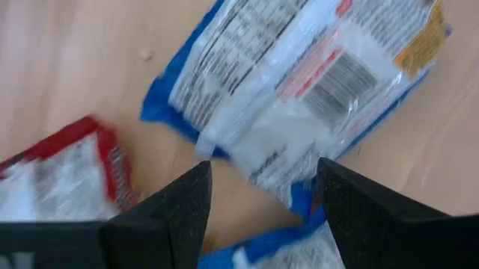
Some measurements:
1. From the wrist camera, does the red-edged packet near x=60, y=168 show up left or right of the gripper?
left
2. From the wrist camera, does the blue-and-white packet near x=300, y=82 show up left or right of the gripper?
right
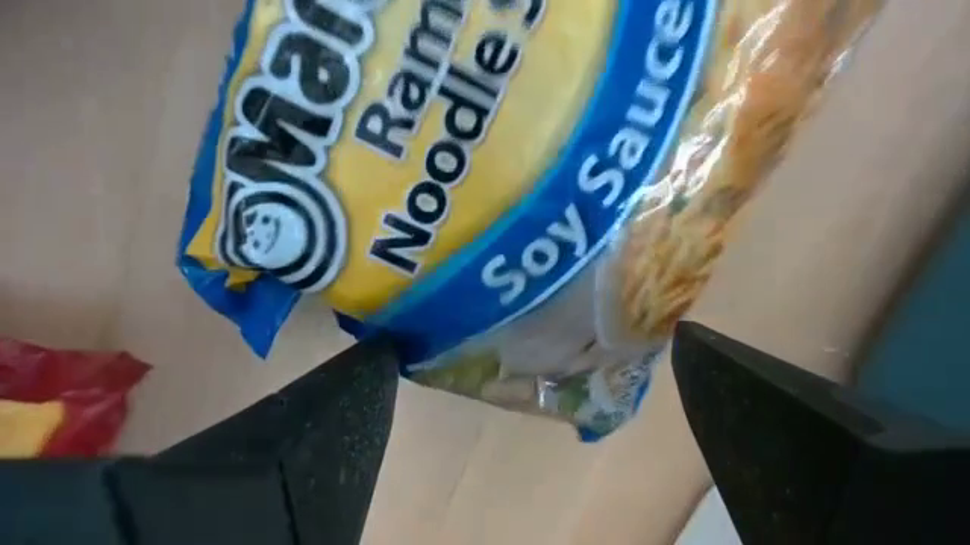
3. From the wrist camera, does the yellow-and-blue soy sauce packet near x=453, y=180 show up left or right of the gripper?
left
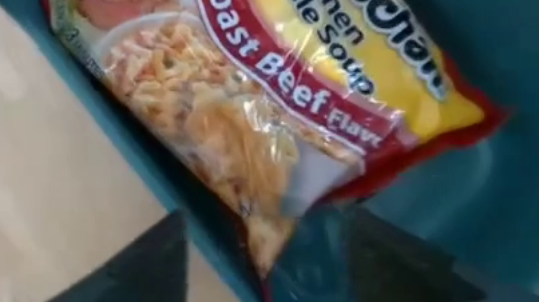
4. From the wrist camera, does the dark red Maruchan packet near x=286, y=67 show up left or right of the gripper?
right
